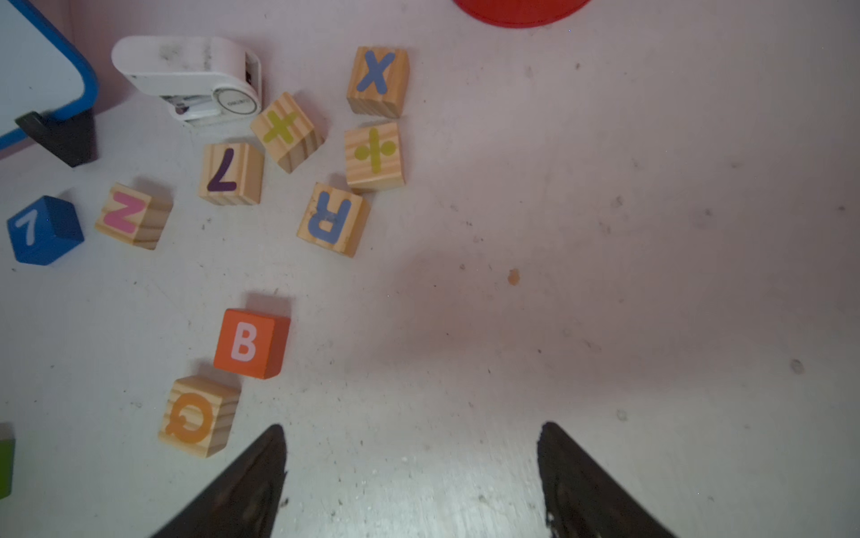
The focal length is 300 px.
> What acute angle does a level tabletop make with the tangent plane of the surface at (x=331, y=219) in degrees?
2 degrees
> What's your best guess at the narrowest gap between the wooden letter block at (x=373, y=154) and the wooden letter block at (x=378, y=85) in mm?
10 mm
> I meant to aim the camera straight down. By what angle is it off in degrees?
10 degrees
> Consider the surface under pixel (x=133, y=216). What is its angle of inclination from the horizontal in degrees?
2 degrees
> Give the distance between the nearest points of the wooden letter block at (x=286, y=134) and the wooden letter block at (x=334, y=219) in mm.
24 mm
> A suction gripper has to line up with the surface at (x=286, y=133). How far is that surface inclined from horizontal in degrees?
1 degree
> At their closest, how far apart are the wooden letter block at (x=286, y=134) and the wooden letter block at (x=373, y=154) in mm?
19 mm
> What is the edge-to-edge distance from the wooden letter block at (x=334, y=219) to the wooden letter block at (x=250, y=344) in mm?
40 mm
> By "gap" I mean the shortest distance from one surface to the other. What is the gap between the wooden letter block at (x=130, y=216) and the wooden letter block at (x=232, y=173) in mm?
30 mm
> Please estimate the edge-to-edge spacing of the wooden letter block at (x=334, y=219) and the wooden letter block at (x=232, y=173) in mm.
36 mm
